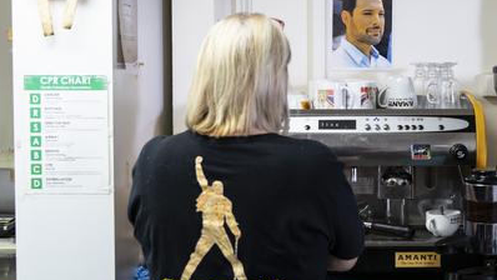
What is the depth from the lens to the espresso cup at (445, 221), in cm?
248.0
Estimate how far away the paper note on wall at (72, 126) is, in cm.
213.1
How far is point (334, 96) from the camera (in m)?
2.707
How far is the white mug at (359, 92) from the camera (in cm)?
272.9
